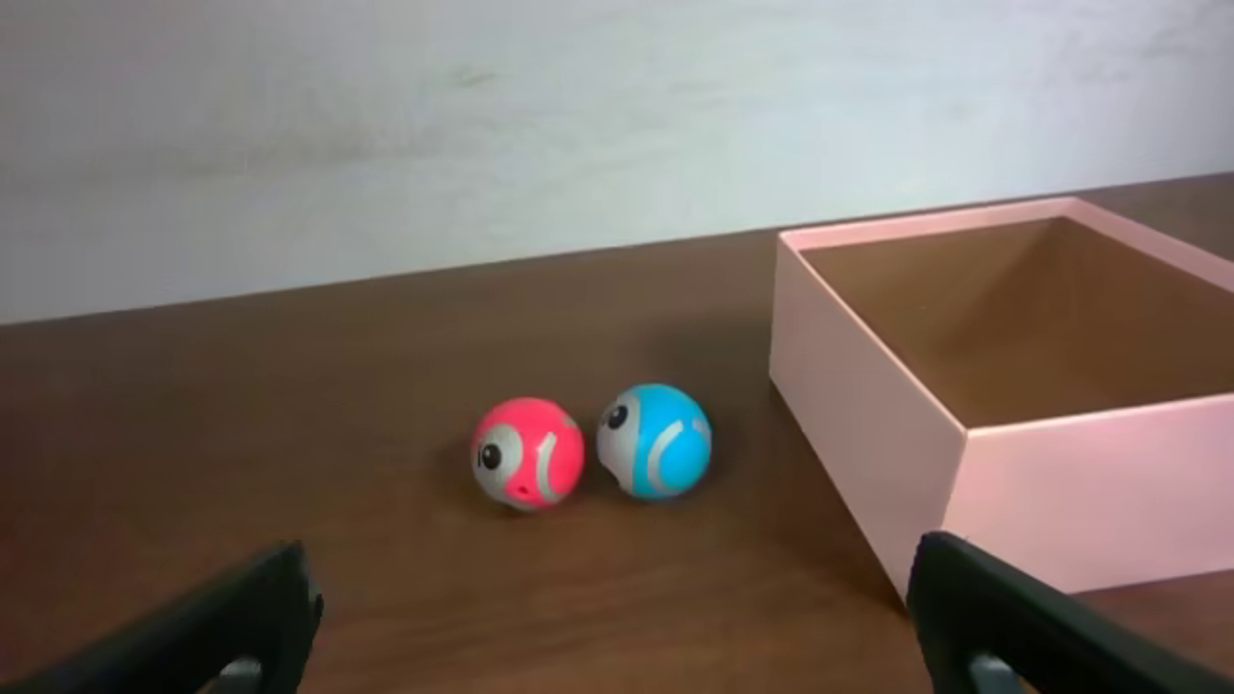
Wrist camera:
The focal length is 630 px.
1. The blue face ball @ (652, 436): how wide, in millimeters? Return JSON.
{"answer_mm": 56}
